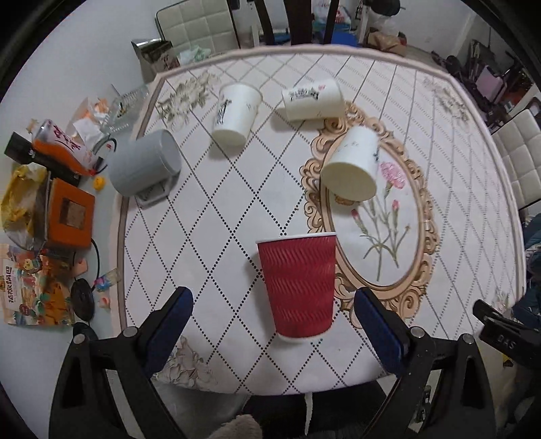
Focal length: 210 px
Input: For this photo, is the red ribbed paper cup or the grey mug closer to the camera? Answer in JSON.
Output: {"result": "red ribbed paper cup"}
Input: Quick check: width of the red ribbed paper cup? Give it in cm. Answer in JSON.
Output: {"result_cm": 7.0}
